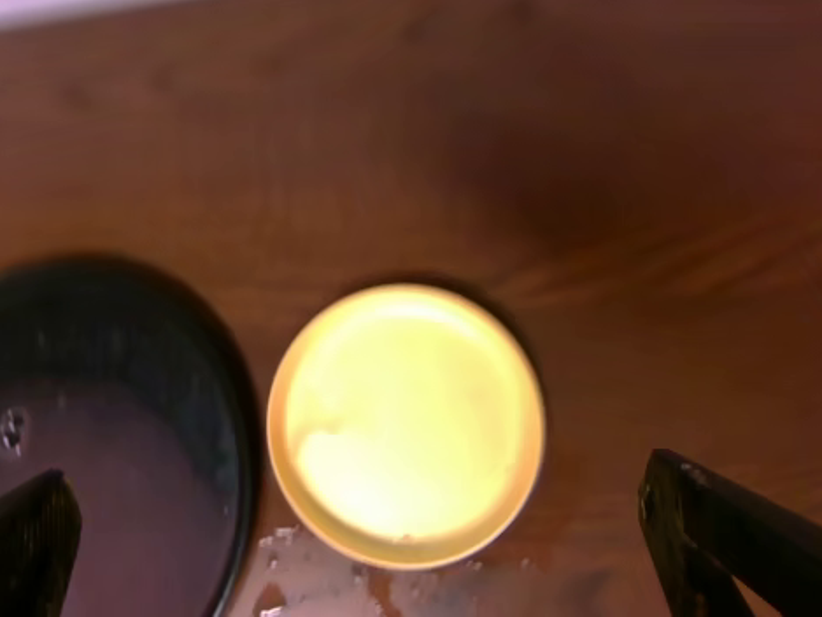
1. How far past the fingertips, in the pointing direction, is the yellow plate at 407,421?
26.7 centimeters
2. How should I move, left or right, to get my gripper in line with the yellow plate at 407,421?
right
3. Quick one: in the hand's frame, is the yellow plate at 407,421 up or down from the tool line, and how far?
down 18.0 centimeters
